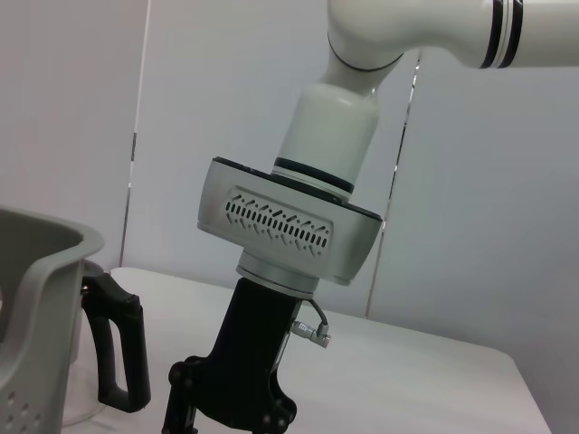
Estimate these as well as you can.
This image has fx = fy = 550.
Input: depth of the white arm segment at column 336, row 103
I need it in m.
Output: 0.346 m.
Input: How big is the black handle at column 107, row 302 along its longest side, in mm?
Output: 110 mm.
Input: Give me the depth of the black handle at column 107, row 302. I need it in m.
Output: 0.420 m.
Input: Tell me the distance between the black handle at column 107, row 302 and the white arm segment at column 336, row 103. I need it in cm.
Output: 22.8 cm.
